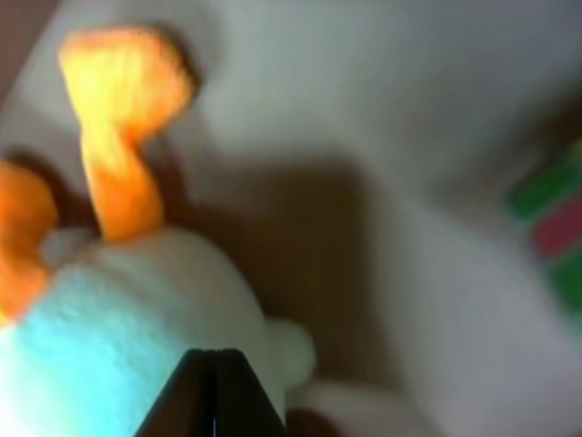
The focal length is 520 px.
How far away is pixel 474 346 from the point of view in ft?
0.517

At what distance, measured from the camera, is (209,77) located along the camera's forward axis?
5.48 inches

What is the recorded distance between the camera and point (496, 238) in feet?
0.477

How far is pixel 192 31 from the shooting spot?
0.444 ft

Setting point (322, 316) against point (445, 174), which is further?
point (322, 316)

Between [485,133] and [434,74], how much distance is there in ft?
0.064

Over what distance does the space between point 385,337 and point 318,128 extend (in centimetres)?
6.5

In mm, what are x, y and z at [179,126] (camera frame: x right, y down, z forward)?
(-32, -26, 146)

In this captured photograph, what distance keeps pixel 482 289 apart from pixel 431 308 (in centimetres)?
1.4

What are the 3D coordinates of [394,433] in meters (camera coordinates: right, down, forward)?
(0.031, 0.067, 0.172)

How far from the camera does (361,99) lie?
13.7cm

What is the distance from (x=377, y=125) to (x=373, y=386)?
0.081 m

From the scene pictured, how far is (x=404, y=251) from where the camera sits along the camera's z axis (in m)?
0.150

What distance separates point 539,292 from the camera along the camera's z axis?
0.489 ft

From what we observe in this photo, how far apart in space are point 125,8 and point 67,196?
0.206 feet

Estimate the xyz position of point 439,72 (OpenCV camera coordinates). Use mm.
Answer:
(36, -36, 132)

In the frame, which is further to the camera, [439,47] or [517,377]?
[517,377]

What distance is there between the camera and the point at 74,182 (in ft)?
0.516

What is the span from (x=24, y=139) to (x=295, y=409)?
0.125 m

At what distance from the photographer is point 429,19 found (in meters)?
0.128
